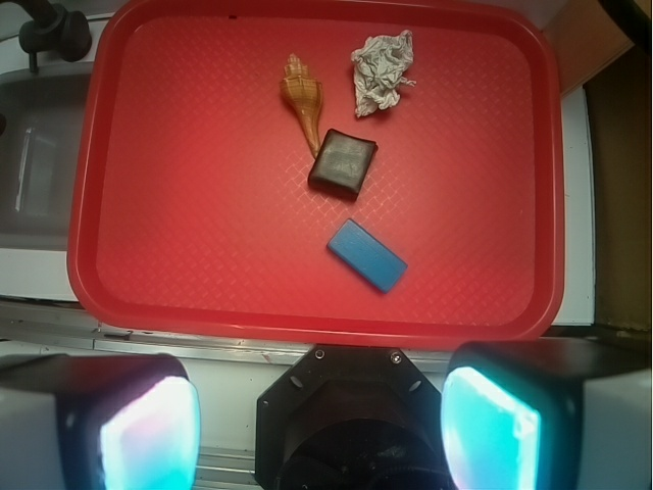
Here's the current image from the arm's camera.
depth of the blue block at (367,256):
10.5 inches
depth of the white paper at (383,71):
10.4 inches
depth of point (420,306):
10.9 inches
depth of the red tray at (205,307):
11.0 inches
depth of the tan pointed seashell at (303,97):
10.6 inches
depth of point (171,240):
11.2 inches
